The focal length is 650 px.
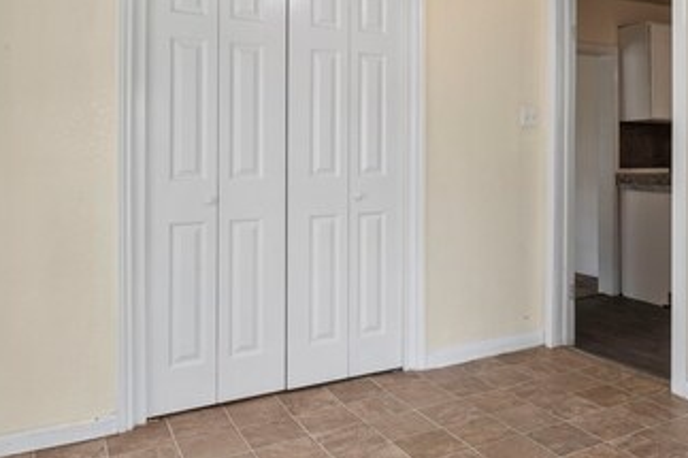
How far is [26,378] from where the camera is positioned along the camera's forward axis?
2.84 metres

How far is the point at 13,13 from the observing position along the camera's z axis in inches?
106

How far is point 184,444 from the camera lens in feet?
9.34

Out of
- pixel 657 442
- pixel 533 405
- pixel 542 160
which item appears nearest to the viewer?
pixel 657 442

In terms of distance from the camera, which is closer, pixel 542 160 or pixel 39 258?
pixel 39 258

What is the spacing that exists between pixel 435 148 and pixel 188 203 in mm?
1279

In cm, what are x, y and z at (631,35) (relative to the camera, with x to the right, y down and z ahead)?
(236, -159, 487)

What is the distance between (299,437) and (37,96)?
1.71 m

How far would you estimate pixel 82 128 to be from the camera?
2.81m

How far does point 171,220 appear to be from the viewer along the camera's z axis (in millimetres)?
3048

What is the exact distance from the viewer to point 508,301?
12.2 feet

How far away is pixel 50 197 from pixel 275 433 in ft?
4.31

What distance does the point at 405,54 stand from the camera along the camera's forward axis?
336 centimetres

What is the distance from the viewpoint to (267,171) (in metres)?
3.17

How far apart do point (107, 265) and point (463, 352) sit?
1859mm

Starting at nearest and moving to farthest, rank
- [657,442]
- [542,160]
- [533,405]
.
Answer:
[657,442]
[533,405]
[542,160]

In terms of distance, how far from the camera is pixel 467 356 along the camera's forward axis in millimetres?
3629

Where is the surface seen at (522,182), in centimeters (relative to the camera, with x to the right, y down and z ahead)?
(107, -28, 370)

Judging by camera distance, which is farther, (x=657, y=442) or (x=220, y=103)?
(x=220, y=103)

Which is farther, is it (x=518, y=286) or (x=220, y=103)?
(x=518, y=286)

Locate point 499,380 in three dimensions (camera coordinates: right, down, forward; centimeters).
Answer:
(82, 78, 331)

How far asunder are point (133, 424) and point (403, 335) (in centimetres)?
133

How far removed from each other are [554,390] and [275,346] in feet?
4.53
